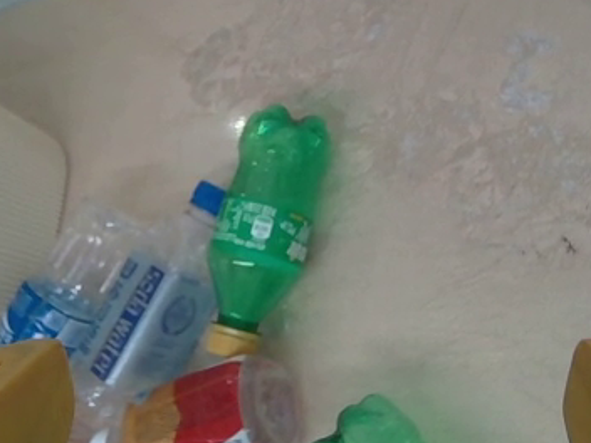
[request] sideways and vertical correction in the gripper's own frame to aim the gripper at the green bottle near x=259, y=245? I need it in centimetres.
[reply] Left by 3.6 centimetres and down by 16.8 centimetres
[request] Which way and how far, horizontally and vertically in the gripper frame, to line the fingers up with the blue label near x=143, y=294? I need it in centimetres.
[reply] Left by 11.2 centimetres and down by 21.0 centimetres
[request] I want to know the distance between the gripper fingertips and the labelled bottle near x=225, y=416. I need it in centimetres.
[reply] Around 29.6 centimetres
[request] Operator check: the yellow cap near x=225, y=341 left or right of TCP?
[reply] Left
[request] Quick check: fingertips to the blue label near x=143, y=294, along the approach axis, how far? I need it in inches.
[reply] Around 10.2 inches
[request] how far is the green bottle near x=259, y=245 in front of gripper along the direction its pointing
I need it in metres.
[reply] Around 0.255 metres
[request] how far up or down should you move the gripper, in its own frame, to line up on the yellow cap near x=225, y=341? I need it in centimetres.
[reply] Down by 21.7 centimetres
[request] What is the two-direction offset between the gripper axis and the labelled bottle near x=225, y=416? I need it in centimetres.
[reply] Left by 5.1 centimetres and down by 22.8 centimetres
